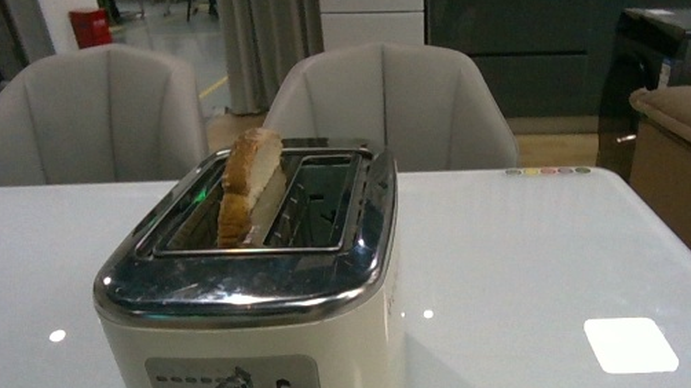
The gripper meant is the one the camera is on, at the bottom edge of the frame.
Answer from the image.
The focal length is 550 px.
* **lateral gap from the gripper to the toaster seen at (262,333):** 7 centimetres to the left.
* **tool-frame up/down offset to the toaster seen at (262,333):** 9 centimetres down.
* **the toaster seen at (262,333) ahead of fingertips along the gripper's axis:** 12 centimetres.
